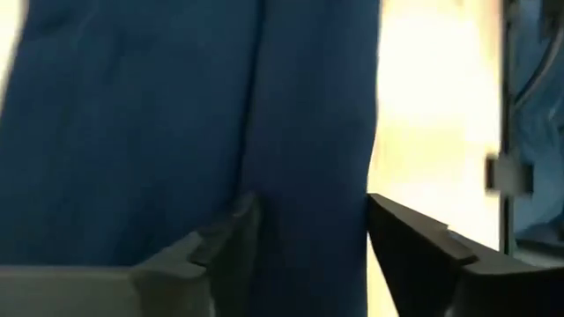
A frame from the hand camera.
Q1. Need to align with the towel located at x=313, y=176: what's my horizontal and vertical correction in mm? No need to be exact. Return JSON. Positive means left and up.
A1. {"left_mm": -1, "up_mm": 13}

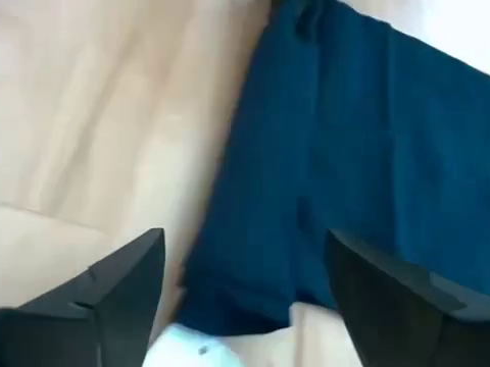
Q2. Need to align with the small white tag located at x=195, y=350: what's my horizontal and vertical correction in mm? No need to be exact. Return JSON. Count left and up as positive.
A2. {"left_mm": 19, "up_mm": -55}

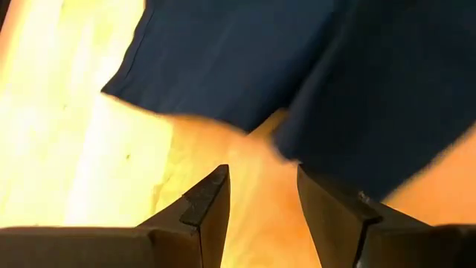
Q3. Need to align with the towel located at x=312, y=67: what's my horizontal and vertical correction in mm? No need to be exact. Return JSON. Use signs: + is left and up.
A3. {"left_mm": -34, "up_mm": 45}

